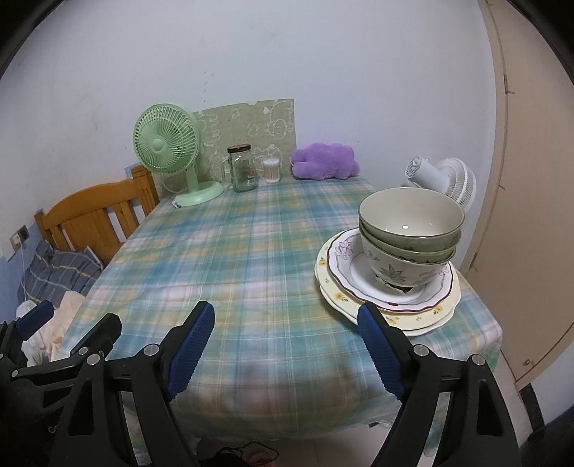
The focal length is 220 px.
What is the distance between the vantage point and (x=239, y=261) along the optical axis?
0.37 m

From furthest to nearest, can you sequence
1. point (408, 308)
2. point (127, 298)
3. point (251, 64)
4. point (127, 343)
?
point (251, 64), point (127, 298), point (127, 343), point (408, 308)

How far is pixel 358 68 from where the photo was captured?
1.804 feet

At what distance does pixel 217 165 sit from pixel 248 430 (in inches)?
29.88

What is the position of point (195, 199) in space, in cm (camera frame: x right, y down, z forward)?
(-26.8, -14.0, 61.4)

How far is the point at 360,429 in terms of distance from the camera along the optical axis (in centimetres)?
15.4

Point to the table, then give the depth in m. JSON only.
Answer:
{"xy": [251, 287], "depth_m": 0.315}

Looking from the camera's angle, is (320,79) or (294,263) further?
(320,79)

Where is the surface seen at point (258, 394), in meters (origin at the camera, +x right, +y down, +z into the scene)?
(-0.027, 0.149, 0.185)

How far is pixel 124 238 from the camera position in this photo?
2.703 ft

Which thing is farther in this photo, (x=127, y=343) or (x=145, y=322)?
(x=145, y=322)

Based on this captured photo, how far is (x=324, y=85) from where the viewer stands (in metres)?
0.59

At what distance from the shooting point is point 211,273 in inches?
13.70

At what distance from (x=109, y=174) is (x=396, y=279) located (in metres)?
1.02

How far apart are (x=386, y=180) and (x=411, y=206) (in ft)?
2.10

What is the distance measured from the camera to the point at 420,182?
2.061 feet

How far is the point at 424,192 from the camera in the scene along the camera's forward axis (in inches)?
9.53

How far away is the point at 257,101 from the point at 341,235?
574mm
